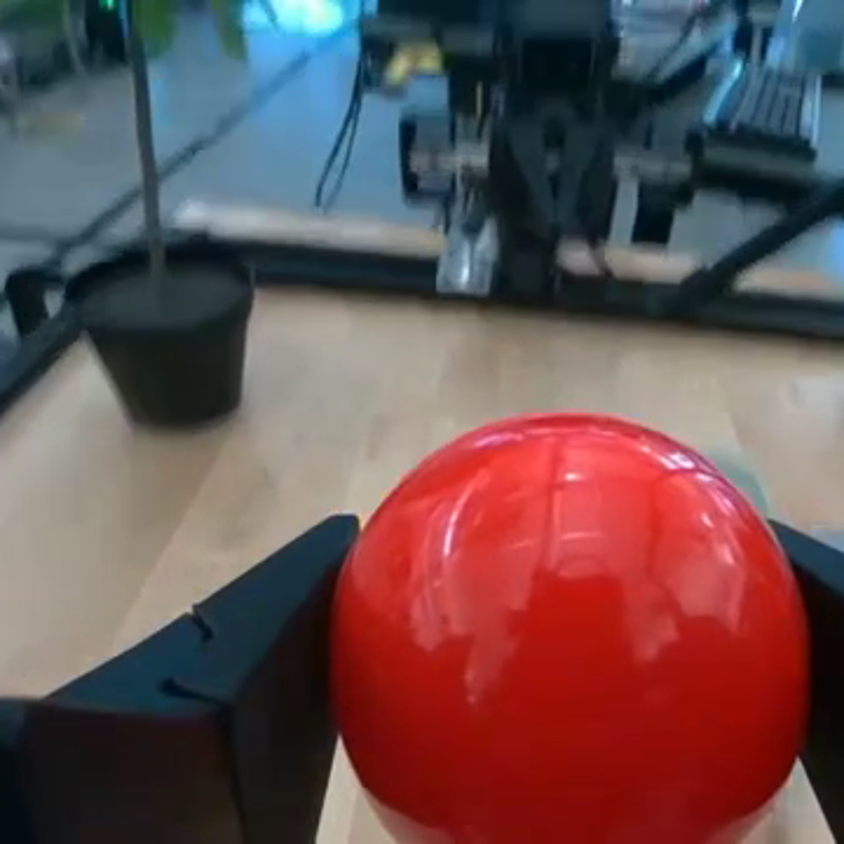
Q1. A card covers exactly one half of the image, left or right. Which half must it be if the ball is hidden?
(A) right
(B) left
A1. A

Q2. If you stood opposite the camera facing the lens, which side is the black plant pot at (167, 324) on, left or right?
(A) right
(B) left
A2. A

